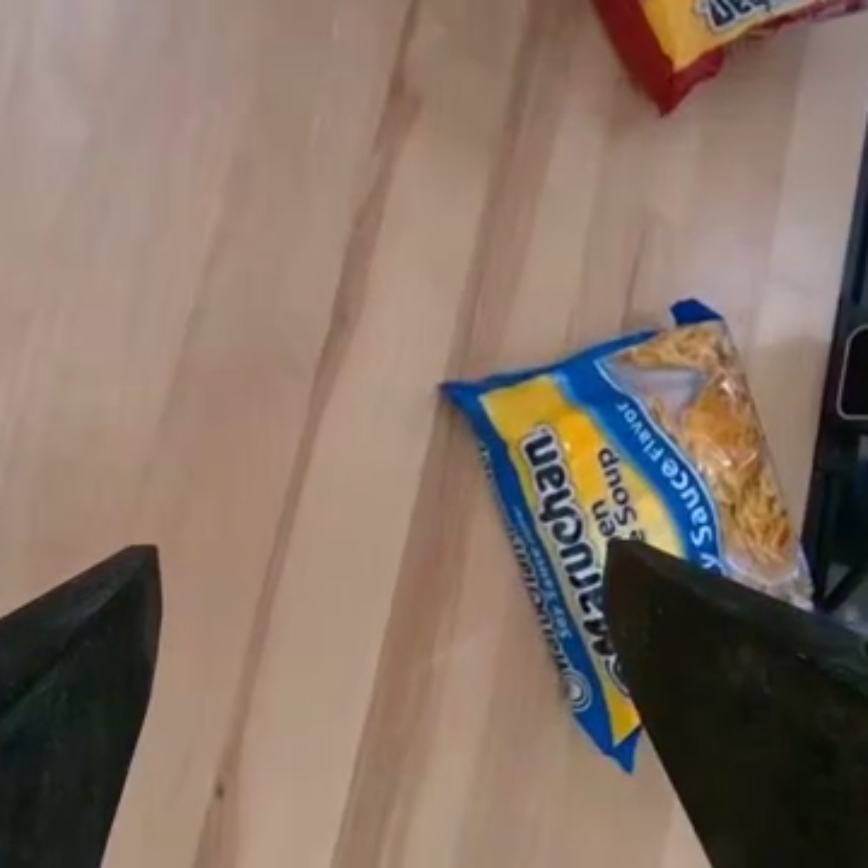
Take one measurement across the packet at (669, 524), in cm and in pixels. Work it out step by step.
Physical span: about 10.2 cm
Opposite edges: (526, 582), (774, 482)
Span in pixels = sqrt((774 - 526)^2 + (582 - 482)^2) = 267 px
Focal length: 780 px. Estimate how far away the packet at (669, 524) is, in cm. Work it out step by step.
Depth = focal length * physical span / span in pixels = 780 * 10.2 / 267 = 29.8 cm
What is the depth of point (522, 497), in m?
0.274
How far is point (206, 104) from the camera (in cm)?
26.2
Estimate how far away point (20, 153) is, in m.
0.242
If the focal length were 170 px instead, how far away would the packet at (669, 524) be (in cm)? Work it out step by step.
Depth = focal length * physical span / span in pixels = 170 * 10.2 / 267 = 6.5 cm
